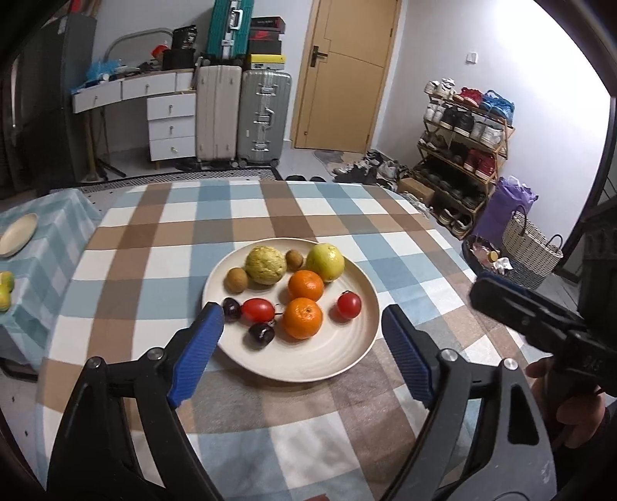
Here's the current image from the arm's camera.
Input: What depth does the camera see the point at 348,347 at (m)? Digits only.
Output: 0.297
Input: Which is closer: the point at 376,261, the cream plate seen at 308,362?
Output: cream plate seen at 308,362
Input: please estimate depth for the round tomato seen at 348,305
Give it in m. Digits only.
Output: 0.331
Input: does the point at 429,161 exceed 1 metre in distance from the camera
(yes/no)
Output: Yes.
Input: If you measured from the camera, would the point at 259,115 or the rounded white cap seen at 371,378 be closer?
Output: Rounded white cap not found.
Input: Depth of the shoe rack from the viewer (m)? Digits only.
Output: 1.716
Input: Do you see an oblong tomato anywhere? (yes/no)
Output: Yes.
